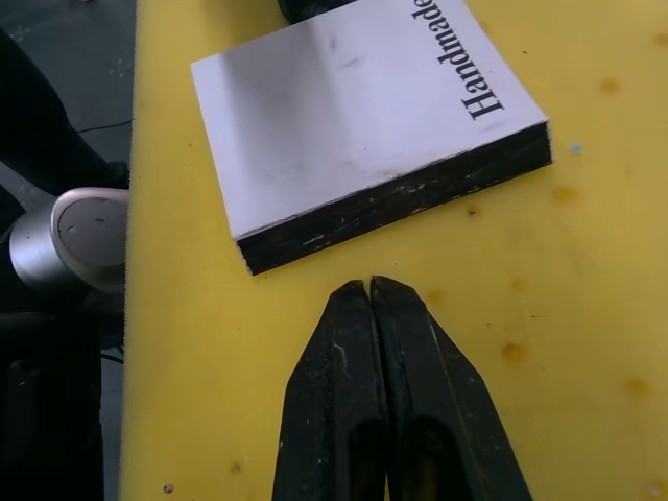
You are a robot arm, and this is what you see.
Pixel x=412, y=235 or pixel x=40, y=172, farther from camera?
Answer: I think pixel x=40, y=172.
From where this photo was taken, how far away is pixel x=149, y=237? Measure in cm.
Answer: 12.0 cm.
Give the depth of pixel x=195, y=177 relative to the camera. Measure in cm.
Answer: 12.5 cm or so.
